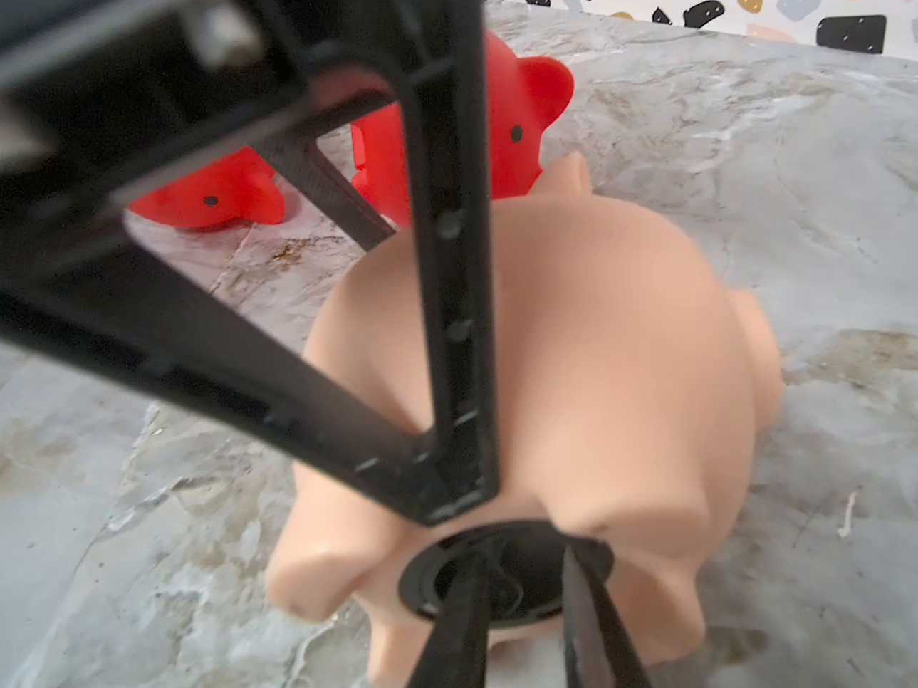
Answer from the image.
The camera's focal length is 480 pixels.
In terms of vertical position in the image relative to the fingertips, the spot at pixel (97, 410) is further up.
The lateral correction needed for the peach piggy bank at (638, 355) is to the right.
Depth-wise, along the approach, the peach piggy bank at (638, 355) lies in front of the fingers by 0.008 m.
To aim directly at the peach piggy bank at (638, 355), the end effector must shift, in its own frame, up.
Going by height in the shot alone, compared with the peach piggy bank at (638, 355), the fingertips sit lower.
